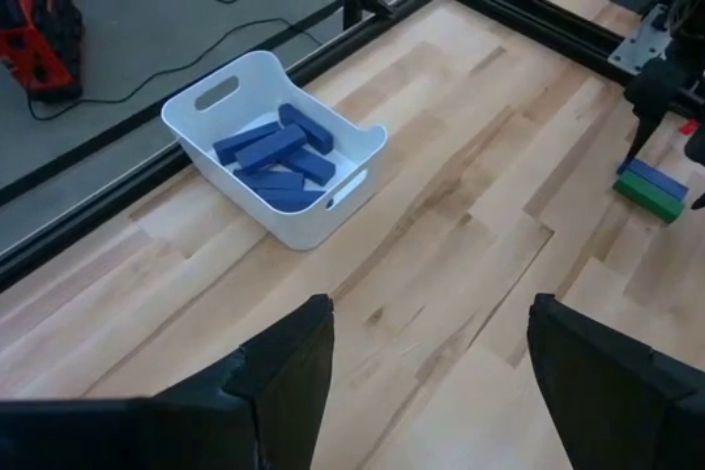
TCP to the blue block near (319, 136) along tool axis (mm) = 381
the white plastic bin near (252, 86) approach depth from the gripper tips (mm) = 406
